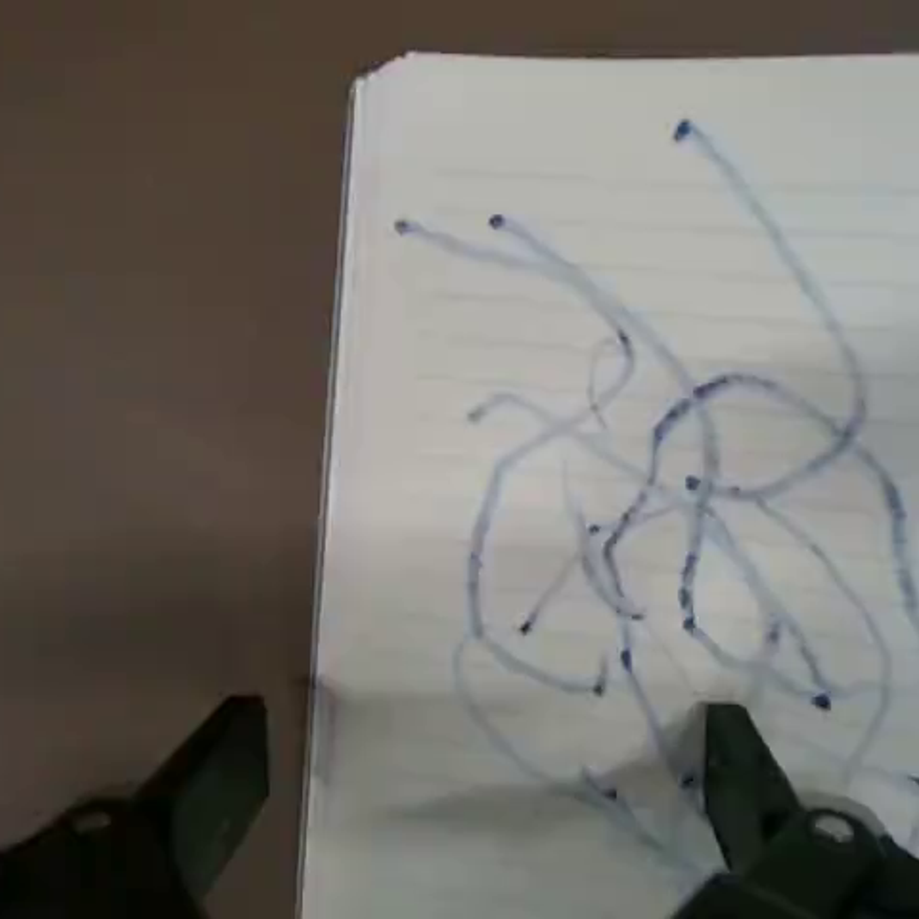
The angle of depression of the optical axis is 77 degrees.
